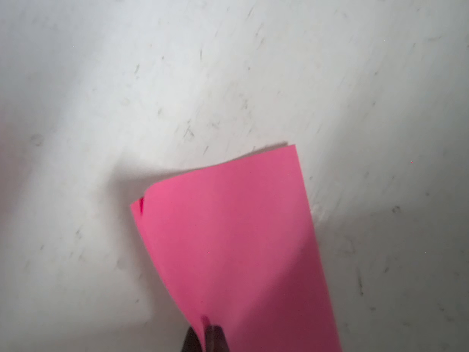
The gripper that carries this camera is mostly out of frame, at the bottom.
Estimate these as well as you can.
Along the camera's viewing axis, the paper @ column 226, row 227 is 4 inches out.
